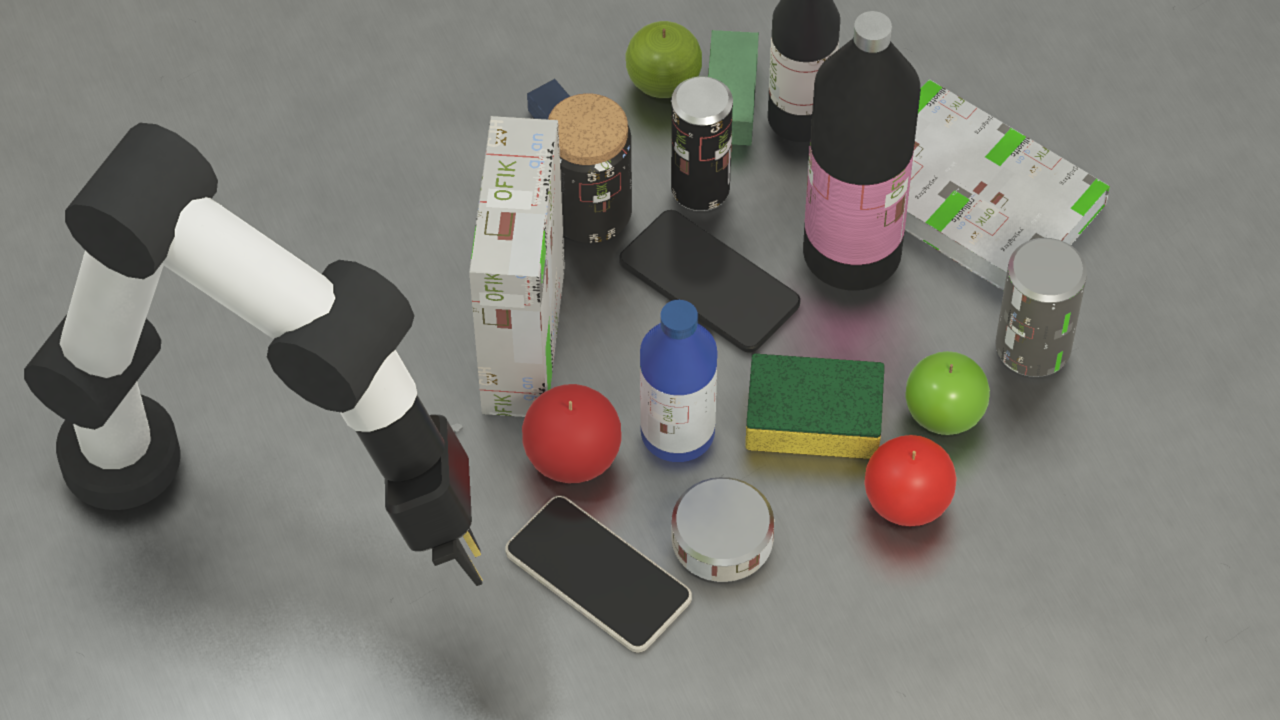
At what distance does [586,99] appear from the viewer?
2.644m

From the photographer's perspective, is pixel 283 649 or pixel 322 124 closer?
pixel 283 649

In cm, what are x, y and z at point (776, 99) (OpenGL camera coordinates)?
(12.3, 23.4, -274.6)

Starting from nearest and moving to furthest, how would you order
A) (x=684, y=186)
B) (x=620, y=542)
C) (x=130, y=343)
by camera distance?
(x=130, y=343)
(x=620, y=542)
(x=684, y=186)

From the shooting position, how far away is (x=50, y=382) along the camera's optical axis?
2434 millimetres

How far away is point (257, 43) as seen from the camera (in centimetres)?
284.6

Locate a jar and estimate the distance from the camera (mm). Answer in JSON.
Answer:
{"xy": [594, 167], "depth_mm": 2625}

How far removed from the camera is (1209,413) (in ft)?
8.588

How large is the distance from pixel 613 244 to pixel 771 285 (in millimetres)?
148

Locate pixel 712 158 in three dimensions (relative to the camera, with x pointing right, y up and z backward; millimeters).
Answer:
(63, 176, -2671)

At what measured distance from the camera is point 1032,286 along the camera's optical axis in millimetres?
2543

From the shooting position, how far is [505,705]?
246.7 cm

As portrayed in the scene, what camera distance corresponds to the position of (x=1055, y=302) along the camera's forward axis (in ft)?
8.332

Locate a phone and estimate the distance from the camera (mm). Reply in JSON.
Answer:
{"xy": [598, 573], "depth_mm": 2525}

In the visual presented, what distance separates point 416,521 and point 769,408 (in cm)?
39.6

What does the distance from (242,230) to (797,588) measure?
593mm

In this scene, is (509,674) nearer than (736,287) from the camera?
Yes

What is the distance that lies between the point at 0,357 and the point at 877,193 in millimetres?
773

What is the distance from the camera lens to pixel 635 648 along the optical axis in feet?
8.161
